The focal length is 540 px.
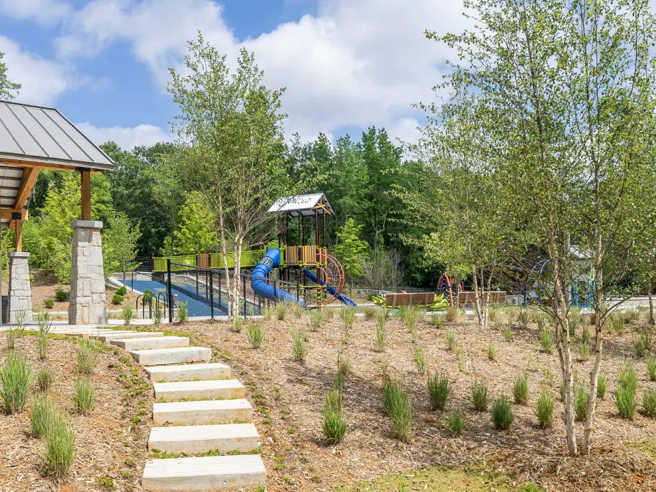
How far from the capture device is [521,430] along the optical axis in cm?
557

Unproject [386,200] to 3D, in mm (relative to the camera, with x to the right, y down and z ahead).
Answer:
(4300, -3354, 39853)

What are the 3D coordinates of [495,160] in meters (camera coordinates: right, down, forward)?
(1.64, -0.84, 5.33)

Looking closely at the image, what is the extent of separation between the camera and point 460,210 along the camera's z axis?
11.4 meters

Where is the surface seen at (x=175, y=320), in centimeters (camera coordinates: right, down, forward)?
(-288, 140, 1012)

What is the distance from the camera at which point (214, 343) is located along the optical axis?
7.35 m

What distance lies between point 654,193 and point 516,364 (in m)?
4.07

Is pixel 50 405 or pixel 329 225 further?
pixel 329 225

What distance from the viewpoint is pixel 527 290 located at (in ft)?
18.3

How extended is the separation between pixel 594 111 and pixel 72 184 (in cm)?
2450

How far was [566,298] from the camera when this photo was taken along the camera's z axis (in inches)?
203

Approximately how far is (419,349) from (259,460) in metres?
3.78

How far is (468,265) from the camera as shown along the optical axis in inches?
453

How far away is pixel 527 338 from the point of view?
10004 mm

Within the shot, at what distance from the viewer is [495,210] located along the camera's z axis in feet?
18.4

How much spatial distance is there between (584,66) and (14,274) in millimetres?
13391

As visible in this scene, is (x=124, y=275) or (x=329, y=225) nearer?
(x=124, y=275)

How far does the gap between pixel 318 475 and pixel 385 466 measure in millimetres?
610

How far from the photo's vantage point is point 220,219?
10.3m

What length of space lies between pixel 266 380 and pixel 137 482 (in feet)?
7.67

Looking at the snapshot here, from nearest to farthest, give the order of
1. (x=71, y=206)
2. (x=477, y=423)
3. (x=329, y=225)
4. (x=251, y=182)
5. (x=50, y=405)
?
1. (x=50, y=405)
2. (x=477, y=423)
3. (x=251, y=182)
4. (x=71, y=206)
5. (x=329, y=225)

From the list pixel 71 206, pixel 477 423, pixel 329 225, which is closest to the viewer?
pixel 477 423
